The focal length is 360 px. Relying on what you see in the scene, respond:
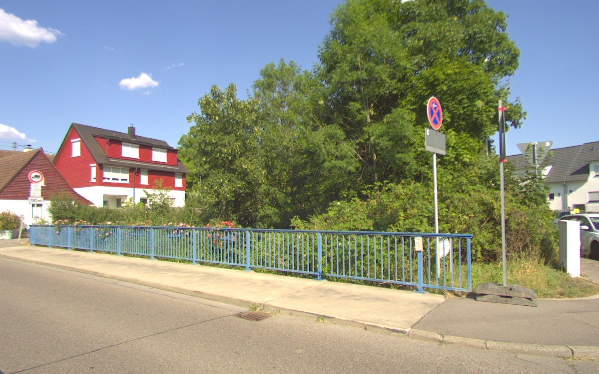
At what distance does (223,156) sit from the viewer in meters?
17.3

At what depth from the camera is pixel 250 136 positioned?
72.8 feet

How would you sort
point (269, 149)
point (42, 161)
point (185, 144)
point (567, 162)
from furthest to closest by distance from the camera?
point (185, 144) > point (567, 162) > point (42, 161) > point (269, 149)

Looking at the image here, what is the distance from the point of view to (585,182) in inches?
1790

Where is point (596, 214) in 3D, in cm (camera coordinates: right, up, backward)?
(1018, -92, -1282)

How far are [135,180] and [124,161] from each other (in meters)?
2.15

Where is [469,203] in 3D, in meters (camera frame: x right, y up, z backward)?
(4.13, -0.40, -9.05)

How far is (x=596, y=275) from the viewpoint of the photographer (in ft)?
26.5

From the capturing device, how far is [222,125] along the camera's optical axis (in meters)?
17.9

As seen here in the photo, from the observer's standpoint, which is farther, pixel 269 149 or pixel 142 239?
pixel 269 149

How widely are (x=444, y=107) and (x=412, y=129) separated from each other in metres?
4.43

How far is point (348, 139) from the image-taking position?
16084 mm

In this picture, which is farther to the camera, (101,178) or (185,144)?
(185,144)

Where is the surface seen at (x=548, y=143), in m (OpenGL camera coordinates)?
(6.59, 1.11, -9.95)

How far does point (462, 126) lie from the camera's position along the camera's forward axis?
1399 centimetres

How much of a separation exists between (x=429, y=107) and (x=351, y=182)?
835 cm

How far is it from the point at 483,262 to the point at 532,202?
1.88 metres

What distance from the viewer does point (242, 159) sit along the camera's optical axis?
1826 cm

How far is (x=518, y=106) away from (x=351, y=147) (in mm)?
7682

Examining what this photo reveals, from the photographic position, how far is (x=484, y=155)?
10071 mm

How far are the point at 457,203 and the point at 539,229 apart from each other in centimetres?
188

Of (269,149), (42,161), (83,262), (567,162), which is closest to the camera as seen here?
(83,262)

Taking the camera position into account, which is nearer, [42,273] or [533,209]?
[533,209]
